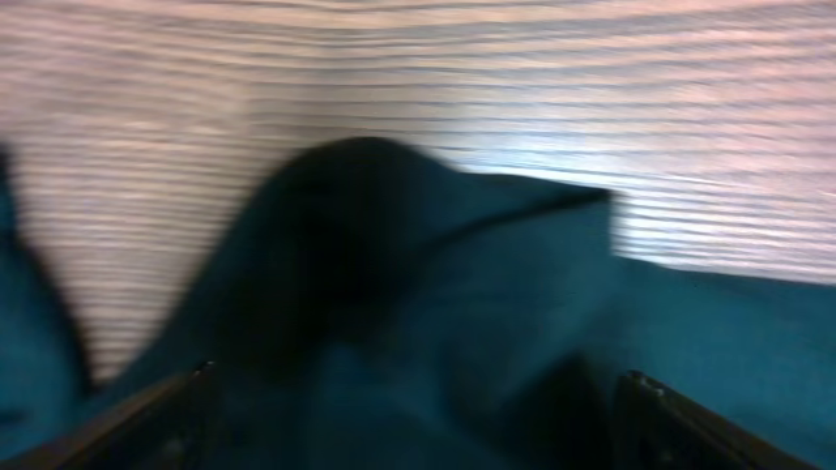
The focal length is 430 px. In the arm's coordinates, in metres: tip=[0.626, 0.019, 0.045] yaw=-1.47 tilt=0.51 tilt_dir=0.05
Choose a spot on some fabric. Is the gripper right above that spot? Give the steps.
Fabric: at (416, 311)
Going straight down, the gripper lands at: (412, 346)
Offset right in the image ≈ 0.001 m
Offset up in the image ≈ 0.012 m
Image right, in the arm's axes = (cos(yaw), sin(yaw)) = (cos(-1.47), sin(-1.47)) = (0.101, -0.995)
Image up, in the arm's axes = (-sin(yaw), cos(yaw)) = (0.995, 0.101)
Move = offset right × image right + offset up × image up = 0.001 × (0.101, -0.995) + 0.012 × (0.995, 0.101) = (0.012, 0.000) m
Goal = tip + move = (0.626, 0.019) + (0.012, 0.000) = (0.638, 0.019) m
Distance to move = √(0.012² + 0.000²) = 0.012 m
Lined up (within 0.02 m)? 0.012 < 0.02, so yes
